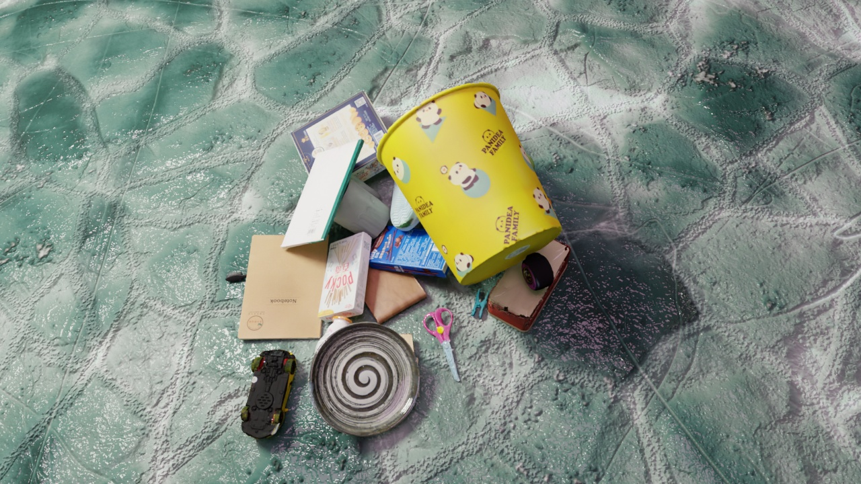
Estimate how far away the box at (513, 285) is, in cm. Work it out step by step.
Edge pixels: (555, 240), (506, 323)
Actual size ≈ 16.9 cm
Size in the image = √((555 − 506)² + (323 − 240)²) = 96 px
Focal length ≈ 620 px
Distance from the camera = focal length × actual size ÷ size in the image = 620 × 16.9 ÷ 96 = 109.1 cm
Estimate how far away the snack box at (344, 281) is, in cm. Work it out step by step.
Edge pixels: (354, 234), (344, 317)
Actual size ≈ 15.0 cm
Size in the image = √((354 − 344)² + (317 − 234)²) = 84 px
Distance from the camera = focal length × actual size ÷ size in the image = 620 × 15.0 ÷ 84 = 110.7 cm
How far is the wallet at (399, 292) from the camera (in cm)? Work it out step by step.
Edge pixels: (366, 305), (414, 277)
Actual size ≈ 10.1 cm
Size in the image = √((414 − 366)² + (305 − 277)²) = 56 px
Distance from the camera = focal length × actual size ÷ size in the image = 620 × 10.1 ÷ 56 = 111.8 cm
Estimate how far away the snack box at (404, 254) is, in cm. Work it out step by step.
Edge pixels: (369, 259), (448, 267)
Actual size ≈ 14.3 cm
Size in the image = √((448 − 369)² + (267 − 259)²) = 79 px
Distance from the camera = focal length × actual size ÷ size in the image = 620 × 14.3 ÷ 79 = 112.2 cm
